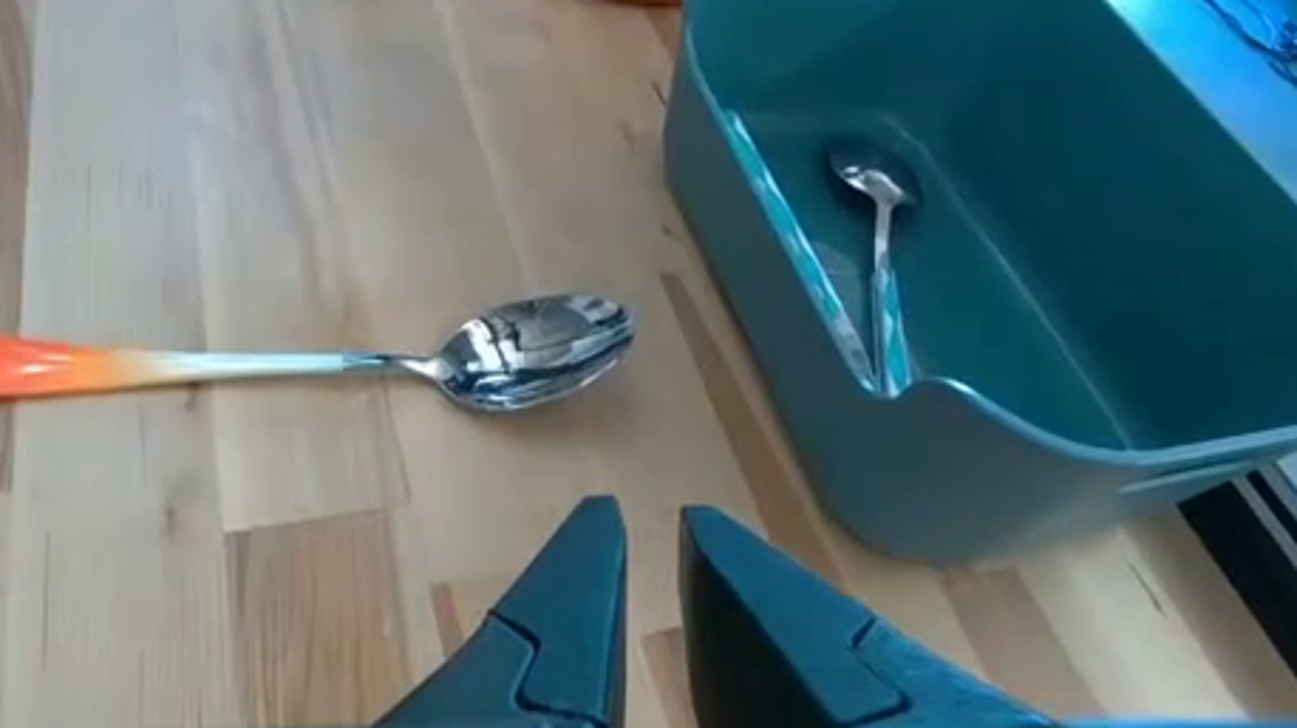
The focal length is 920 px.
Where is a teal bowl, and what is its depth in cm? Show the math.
Position in the image: (1080, 242)
Endpoints: (729, 312), (1192, 90)
Apparent size = sqrt((1192 - 729)^2 + (312 - 90)^2) = 513 px
Actual size: about 15.2 cm
Depth = focal length * actual size / apparent size = 920 * 15.2 / 513 = 27.3 cm
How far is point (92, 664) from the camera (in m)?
0.189
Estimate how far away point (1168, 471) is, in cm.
19.3
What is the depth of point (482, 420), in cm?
24.6
